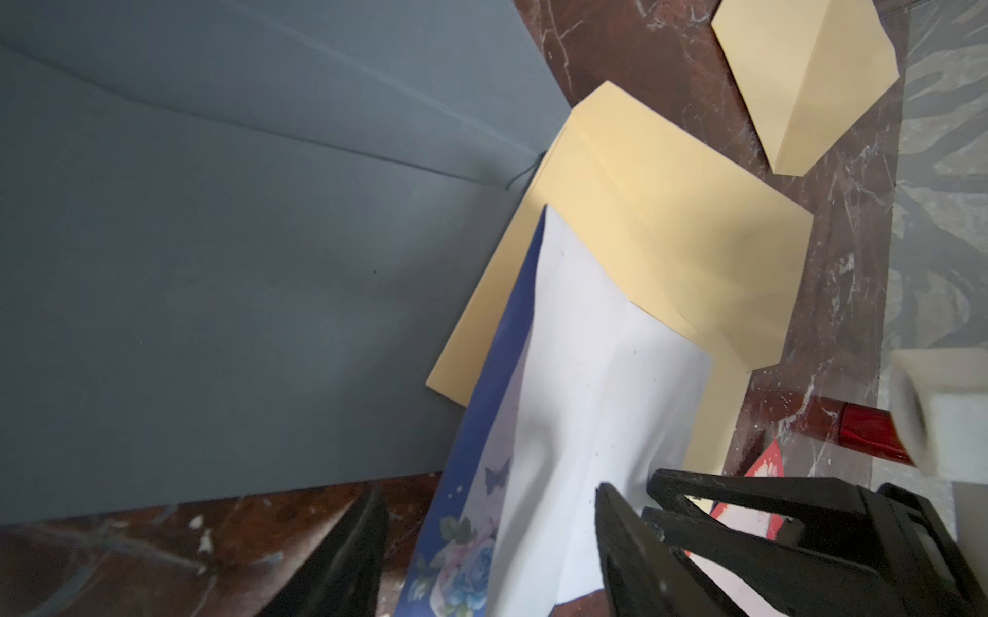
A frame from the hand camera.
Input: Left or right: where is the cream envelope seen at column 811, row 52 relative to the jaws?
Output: right
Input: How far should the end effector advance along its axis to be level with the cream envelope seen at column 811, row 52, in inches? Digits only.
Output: 10.0
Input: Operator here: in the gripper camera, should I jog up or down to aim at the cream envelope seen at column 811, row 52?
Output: up
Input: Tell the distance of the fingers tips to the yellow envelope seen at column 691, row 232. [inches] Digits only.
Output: 6.1
